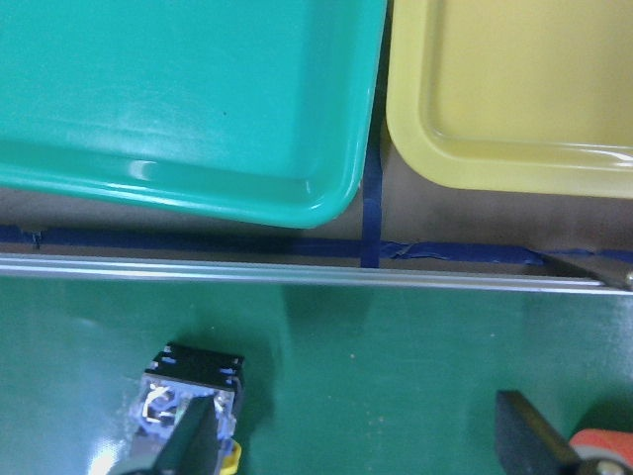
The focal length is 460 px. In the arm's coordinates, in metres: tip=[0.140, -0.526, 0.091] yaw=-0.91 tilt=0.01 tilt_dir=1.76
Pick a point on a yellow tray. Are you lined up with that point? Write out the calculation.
Yellow tray: pixel (510, 94)
Where the gripper would land: (348, 371)
Error right in the picture ≈ 0.086 m
Error up in the picture ≈ 0.119 m
Picture right, in the arm's axes = (cos(yaw), sin(yaw)) = (cos(-0.91), sin(-0.91)) = (0.614, -0.790)
Picture up, in the arm's axes = (-sin(yaw), cos(yaw)) = (0.790, 0.614)
Move = error right · picture right + error up · picture up = 0.086 · (0.614, -0.790) + 0.119 · (0.790, 0.614) = (0.147, 0.005) m
New position = tip + move = (0.140, -0.526) + (0.147, 0.005) = (0.287, -0.521) m
Length of the move = √(0.147² + 0.005²) = 0.147 m
Lined up (within 0.02 m)? 0.147 ≥ 0.02, so no
